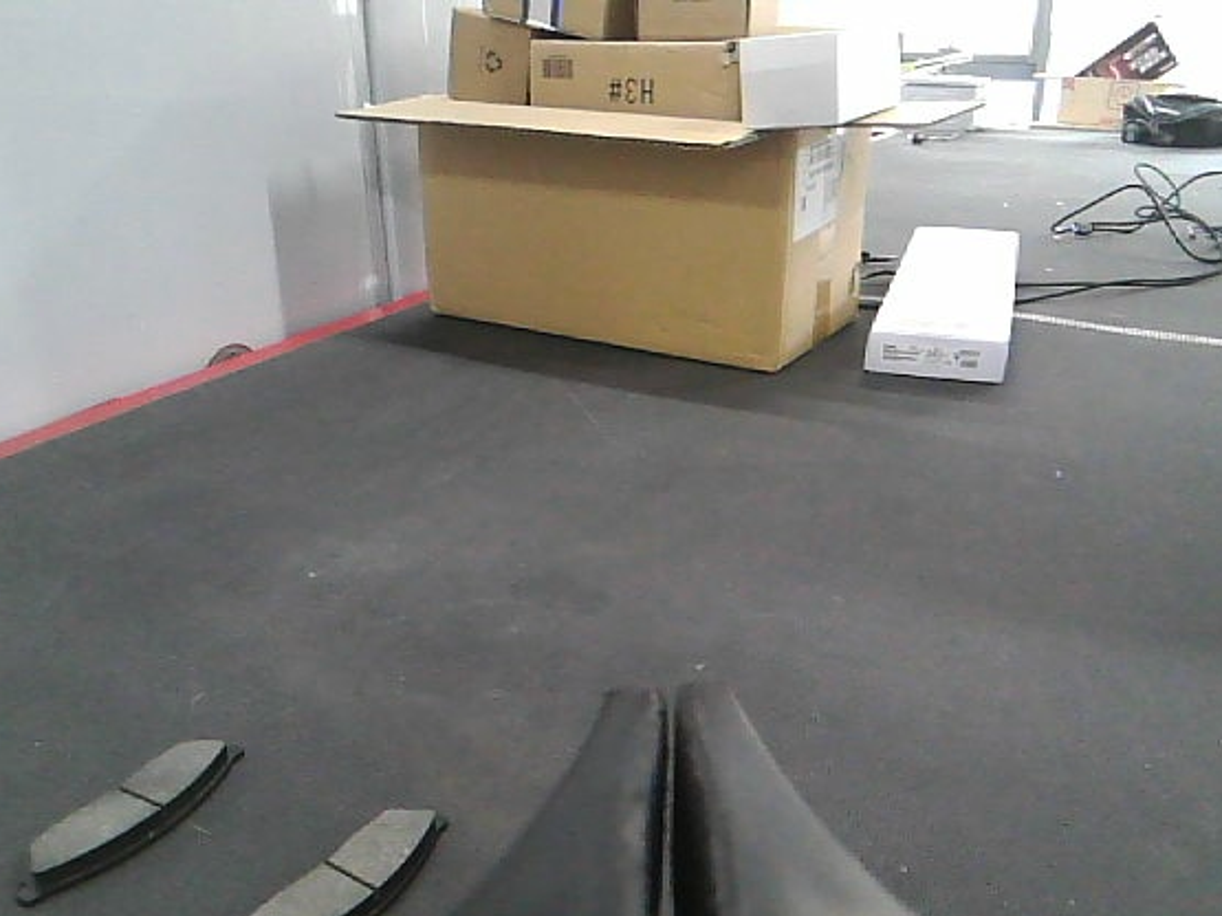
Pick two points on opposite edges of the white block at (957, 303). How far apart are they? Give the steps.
Real size ≈ 13.6 cm
Endpoints: (886, 297), (1011, 308)
Size in pixels = √((1011 - 886)² + (308 - 297)²) = 125 px
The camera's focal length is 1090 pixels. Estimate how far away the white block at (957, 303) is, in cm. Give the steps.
Depth = focal length · real size / size in pixels = 1090 · 13.6 / 125 = 118.6 cm
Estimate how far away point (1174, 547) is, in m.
0.80
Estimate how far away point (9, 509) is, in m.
0.83
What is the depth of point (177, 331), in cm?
112.6
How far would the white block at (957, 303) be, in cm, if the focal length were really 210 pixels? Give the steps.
Depth = focal length · real size / size in pixels = 210 · 13.6 / 125 = 22.8 cm
